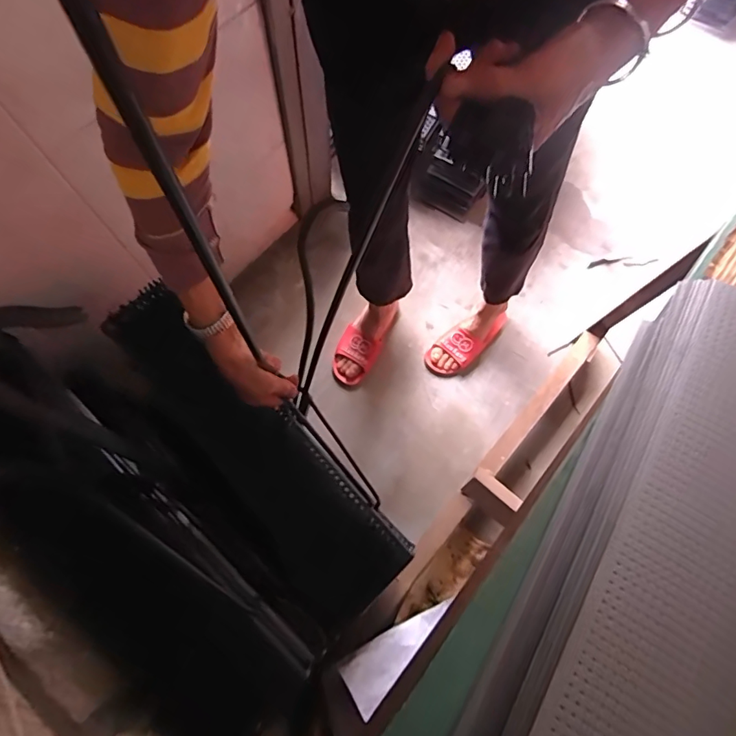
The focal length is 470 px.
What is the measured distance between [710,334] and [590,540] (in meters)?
0.25

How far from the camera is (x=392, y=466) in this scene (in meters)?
1.03

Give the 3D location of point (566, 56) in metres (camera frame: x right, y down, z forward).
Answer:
(0.132, -0.209, 0.306)

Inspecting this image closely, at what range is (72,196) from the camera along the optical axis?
65.9 cm

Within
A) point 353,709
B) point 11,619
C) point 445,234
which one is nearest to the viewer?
point 11,619

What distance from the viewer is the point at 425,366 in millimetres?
1159

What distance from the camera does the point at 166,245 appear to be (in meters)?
0.42

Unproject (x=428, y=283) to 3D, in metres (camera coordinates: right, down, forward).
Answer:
(0.160, -0.230, 1.255)

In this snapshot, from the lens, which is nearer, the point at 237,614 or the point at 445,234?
the point at 237,614

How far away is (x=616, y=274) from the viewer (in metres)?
1.29

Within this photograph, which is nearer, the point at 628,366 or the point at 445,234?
the point at 628,366

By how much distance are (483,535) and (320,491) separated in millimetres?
435

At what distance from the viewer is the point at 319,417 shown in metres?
0.82

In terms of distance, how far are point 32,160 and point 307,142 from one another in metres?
0.56

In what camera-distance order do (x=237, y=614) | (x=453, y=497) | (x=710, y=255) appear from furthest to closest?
(x=453, y=497) → (x=237, y=614) → (x=710, y=255)

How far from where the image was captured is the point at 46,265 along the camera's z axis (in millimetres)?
682

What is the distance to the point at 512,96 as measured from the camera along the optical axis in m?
0.30

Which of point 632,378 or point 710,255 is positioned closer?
point 632,378

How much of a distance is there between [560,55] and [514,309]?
3.088 ft

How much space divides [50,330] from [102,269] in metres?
0.12

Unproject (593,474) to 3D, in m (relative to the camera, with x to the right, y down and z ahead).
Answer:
(0.227, 0.105, 0.499)

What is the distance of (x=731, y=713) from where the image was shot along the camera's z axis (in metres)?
0.44

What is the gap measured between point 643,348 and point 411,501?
64.6 cm
